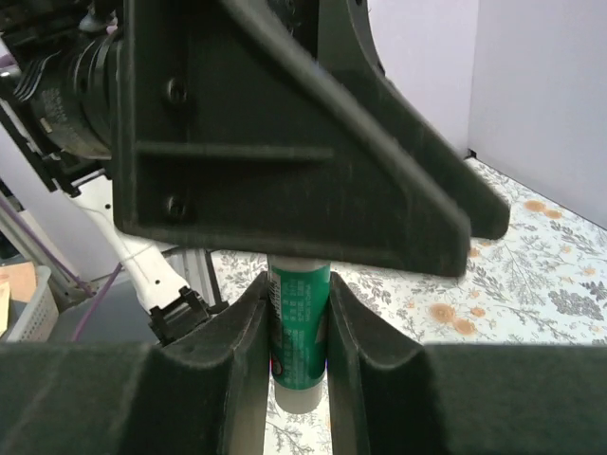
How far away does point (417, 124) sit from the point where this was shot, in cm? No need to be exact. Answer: Point (417, 124) has a depth from the camera of 13 centimeters.
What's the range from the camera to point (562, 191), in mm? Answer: Seen from the camera, point (562, 191) lies at a depth of 769 millimeters.
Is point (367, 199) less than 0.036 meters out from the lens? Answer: No
